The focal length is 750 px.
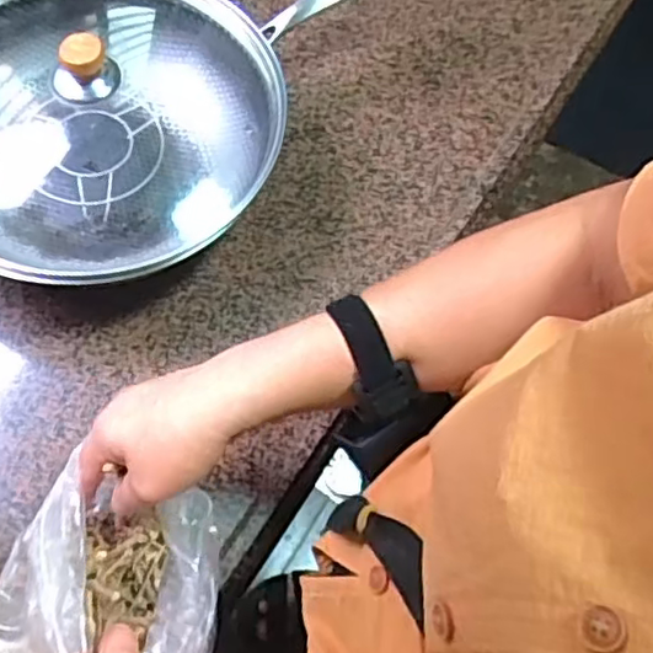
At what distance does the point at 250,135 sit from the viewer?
23.89 inches

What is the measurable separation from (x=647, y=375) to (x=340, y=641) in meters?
0.226

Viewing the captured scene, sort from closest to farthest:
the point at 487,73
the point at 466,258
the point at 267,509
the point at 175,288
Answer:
1. the point at 466,258
2. the point at 267,509
3. the point at 175,288
4. the point at 487,73

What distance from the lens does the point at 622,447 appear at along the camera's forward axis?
0.258 metres

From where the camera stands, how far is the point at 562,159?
5.982ft

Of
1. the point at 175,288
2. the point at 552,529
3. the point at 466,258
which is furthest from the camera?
the point at 175,288

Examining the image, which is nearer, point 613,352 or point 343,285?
point 613,352

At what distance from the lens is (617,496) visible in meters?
0.254

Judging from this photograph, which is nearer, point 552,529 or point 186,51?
point 552,529

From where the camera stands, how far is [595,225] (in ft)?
1.365

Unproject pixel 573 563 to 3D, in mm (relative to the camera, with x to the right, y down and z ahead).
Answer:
(70, 68, 252)

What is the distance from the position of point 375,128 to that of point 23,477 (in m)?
0.471

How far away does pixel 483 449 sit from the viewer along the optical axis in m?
0.299

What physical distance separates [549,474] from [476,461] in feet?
0.102

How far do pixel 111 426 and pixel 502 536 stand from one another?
0.862 feet

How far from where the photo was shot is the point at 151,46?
2.320 ft

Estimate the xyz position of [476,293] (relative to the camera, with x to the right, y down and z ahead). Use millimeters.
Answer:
(78, -21, 434)

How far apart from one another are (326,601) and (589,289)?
212 millimetres

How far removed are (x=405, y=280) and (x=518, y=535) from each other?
0.200 m

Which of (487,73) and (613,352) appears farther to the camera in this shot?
(487,73)

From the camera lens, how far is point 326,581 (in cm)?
42.2

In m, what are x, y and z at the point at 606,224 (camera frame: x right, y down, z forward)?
(0.139, -0.055, 0.414)

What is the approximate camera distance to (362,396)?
1.457ft
